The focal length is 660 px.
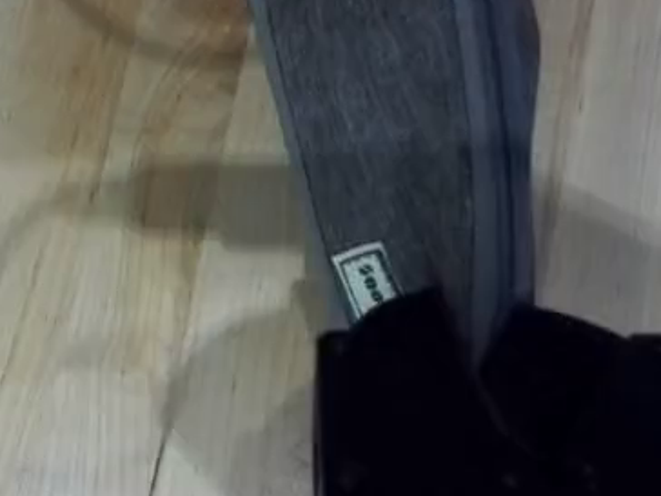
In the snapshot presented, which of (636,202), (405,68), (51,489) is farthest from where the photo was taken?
(636,202)

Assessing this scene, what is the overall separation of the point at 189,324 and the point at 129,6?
0.132 meters

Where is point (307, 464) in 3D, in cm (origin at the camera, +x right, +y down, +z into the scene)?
(-0.9, 8.4, 25.7)

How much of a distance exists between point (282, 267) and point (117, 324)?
0.069 m

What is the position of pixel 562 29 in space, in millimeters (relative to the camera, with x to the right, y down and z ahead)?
(96, -90, 280)

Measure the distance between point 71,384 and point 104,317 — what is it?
2.9 cm

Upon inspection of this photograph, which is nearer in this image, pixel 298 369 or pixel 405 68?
pixel 405 68

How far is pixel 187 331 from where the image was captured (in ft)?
0.847

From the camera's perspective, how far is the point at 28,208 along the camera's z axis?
25.8 cm

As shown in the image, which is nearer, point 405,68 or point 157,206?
point 405,68

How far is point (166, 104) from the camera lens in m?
0.266

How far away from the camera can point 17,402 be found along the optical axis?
0.251 m

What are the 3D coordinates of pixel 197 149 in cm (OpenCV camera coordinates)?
(-5.4, -4.0, 26.5)

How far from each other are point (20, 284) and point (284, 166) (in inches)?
4.50

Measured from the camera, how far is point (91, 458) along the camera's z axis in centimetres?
25.1

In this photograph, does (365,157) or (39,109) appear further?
(39,109)

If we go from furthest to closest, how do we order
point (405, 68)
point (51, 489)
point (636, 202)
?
point (636, 202) → point (51, 489) → point (405, 68)

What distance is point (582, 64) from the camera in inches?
10.97

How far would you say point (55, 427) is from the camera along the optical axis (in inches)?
9.90

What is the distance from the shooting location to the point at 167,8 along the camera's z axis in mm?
270

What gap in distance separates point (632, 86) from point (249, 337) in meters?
0.188

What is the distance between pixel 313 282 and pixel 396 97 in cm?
8.7

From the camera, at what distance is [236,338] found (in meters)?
0.259
